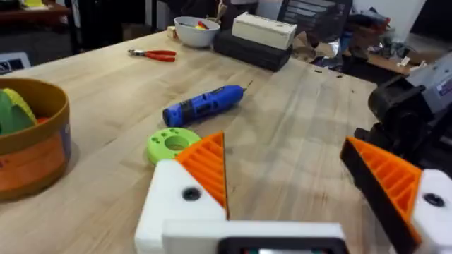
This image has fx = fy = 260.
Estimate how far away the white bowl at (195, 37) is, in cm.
82.7
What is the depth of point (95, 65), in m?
0.634
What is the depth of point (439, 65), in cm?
36.6
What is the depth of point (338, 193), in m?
0.408
